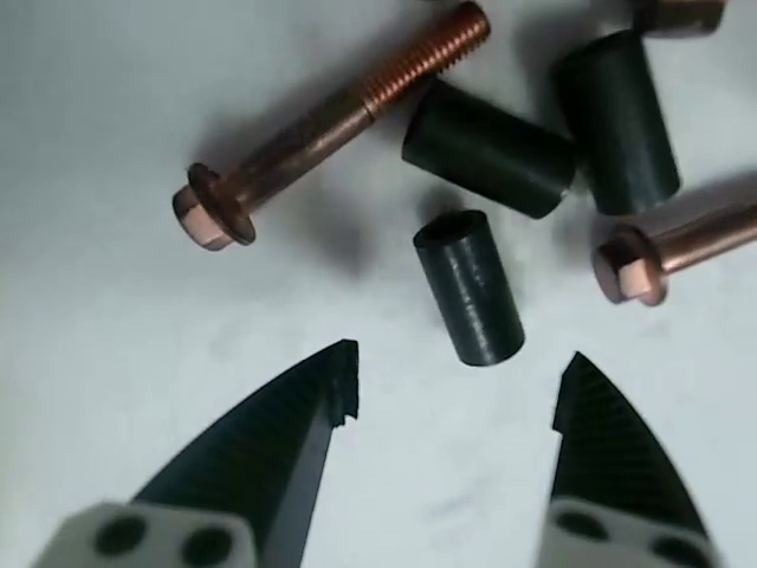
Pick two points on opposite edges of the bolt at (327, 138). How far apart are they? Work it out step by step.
Real size ≈ 6.7 cm
Endpoints: (183, 226), (458, 59)
Size in pixels = √((458 - 183)² + (226 - 59)²) = 322 px
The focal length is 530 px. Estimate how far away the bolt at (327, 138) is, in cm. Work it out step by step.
Distance = focal length · real size / size in pixels = 530 · 6.7 / 322 = 11.0 cm
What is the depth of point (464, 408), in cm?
15.2
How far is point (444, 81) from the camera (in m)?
0.111
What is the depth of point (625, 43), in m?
0.102
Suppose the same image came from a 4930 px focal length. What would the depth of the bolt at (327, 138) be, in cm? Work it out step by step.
Distance = focal length · real size / size in pixels = 4930 · 6.7 / 322 = 102.6 cm
